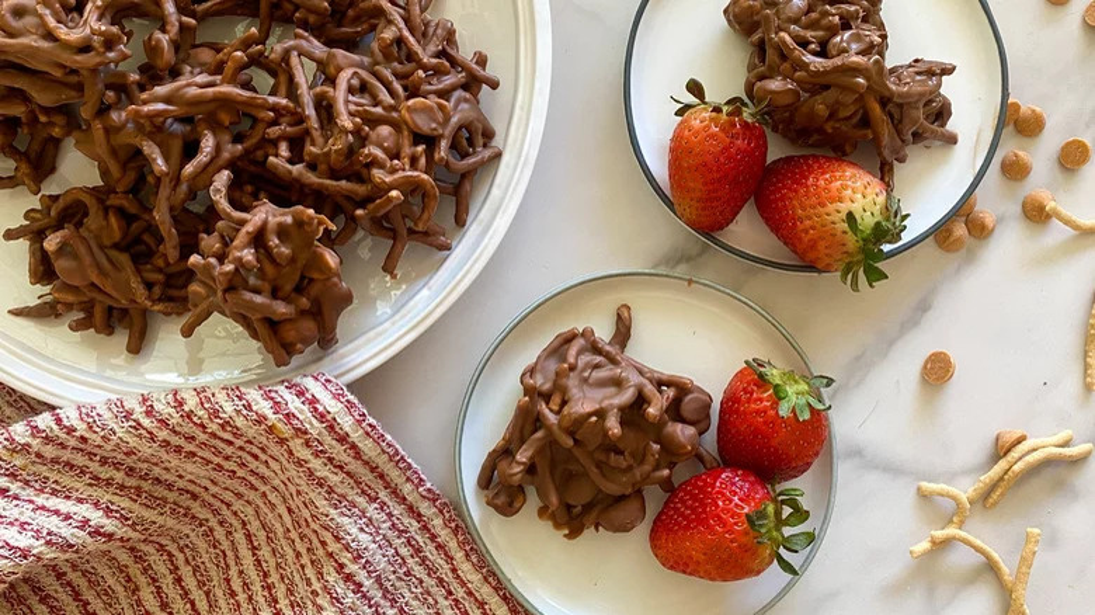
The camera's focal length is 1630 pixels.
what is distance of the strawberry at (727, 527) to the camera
58.4 cm

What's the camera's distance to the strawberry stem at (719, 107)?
59.5 cm

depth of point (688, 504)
59.8 cm

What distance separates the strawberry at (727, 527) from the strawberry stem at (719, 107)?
15.2 cm

